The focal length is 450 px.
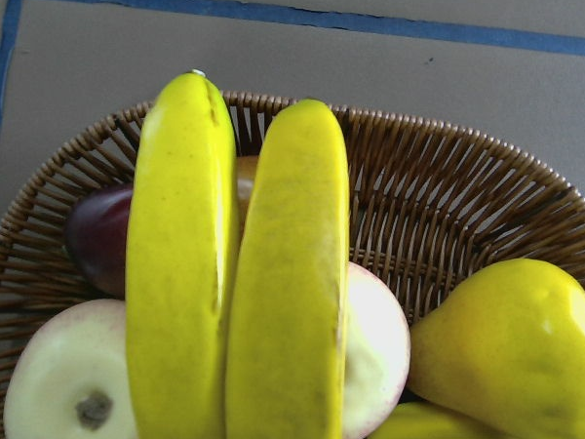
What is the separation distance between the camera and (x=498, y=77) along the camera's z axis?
249 mm

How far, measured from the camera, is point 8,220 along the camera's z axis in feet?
0.696

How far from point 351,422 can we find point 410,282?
0.307 ft

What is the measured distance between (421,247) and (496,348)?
7.5 centimetres

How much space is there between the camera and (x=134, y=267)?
15.5cm

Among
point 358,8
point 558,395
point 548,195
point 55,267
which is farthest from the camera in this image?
point 358,8

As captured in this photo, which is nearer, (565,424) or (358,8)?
(565,424)

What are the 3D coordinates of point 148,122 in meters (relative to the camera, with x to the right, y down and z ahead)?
(-0.053, -0.036, 0.168)

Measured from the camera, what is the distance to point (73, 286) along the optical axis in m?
0.241

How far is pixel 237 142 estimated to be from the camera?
0.226 metres

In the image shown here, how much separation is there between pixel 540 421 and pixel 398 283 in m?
0.091

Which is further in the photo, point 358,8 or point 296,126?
point 358,8

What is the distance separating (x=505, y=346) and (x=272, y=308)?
0.096m

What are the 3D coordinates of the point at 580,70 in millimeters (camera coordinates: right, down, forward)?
(160, -83, 248)

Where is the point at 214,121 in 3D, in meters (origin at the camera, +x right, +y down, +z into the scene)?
(-0.029, -0.036, 0.166)

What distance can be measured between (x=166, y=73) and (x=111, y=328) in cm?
14.8

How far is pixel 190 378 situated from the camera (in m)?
0.146

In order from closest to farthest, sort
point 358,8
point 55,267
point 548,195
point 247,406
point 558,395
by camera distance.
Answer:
point 247,406, point 558,395, point 548,195, point 55,267, point 358,8

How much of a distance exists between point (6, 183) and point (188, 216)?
0.550ft

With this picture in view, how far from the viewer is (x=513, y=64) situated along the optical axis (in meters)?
0.249

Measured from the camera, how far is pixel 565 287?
18.0 centimetres

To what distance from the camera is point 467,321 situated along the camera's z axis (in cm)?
19.0
